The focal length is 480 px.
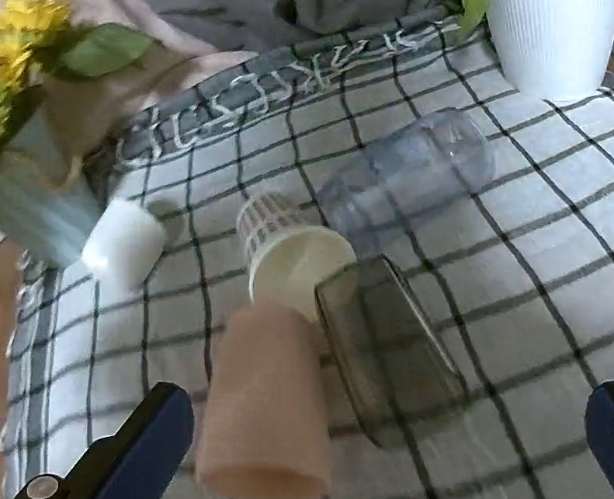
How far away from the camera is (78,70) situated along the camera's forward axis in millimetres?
406

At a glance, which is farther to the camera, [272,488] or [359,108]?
[359,108]

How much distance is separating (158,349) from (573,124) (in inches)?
15.87

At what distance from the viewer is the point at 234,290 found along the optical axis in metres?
0.381

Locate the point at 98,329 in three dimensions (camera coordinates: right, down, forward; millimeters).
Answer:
(-195, 72, 408)

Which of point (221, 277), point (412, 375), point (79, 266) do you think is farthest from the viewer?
point (79, 266)

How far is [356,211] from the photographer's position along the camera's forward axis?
12.47 inches

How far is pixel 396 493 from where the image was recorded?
9.45 inches

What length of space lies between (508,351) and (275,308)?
5.71 inches

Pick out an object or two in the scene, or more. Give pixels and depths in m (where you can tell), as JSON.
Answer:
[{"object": "small white cup", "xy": [123, 241], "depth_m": 0.397}, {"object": "smoky grey transparent square tumbler", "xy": [393, 360]}, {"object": "clear bluish plastic cup", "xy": [409, 177]}, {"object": "salmon-pink plastic cup", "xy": [265, 406], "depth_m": 0.236}]

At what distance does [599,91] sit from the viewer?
1.257 feet

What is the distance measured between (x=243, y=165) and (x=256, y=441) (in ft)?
1.066

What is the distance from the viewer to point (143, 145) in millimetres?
555

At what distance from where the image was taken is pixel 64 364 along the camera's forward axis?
39.7 centimetres

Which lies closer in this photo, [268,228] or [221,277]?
[268,228]

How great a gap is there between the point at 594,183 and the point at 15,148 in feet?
1.642

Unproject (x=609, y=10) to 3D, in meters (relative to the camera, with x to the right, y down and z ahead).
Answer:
(0.253, -0.211, 0.314)

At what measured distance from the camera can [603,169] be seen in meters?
0.325
